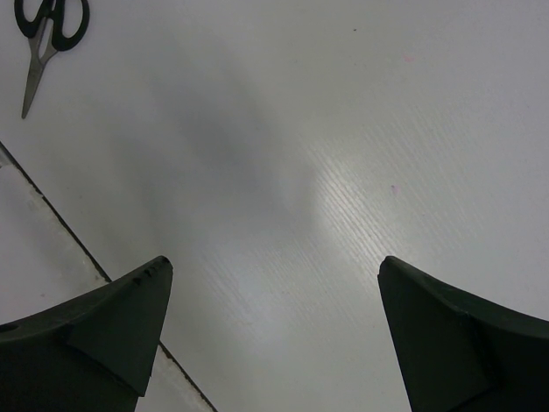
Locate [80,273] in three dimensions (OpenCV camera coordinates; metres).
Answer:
(-0.177, 0.061, 0.315)

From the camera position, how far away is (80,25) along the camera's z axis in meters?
0.284

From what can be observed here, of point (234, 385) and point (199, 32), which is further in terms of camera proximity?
point (234, 385)

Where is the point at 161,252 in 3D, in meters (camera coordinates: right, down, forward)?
(-0.103, 0.043, 0.315)

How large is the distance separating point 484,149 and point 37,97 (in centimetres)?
39.1

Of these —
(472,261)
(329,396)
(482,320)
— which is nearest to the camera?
(482,320)

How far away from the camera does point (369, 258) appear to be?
312 millimetres

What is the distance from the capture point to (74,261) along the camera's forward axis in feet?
1.029

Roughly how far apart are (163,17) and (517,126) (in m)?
0.315

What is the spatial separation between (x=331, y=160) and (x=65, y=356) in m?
0.255

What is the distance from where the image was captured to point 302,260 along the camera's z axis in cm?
31.4

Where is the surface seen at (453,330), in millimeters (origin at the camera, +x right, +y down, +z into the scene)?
(45, 32, 85)

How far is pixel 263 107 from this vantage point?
29.5 cm

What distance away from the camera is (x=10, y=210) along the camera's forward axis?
307mm

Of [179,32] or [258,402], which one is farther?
[258,402]

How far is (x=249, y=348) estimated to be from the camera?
32.7 cm

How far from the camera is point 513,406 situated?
0.215 ft

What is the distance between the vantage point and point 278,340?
1.067 feet

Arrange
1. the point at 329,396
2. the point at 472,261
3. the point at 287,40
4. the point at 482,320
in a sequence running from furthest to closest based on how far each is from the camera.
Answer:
1. the point at 329,396
2. the point at 472,261
3. the point at 287,40
4. the point at 482,320

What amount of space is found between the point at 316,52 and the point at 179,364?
31.2cm

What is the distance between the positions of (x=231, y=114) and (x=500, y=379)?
0.268 metres

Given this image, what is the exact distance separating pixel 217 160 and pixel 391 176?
15.3 cm

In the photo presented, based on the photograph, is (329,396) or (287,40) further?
(329,396)
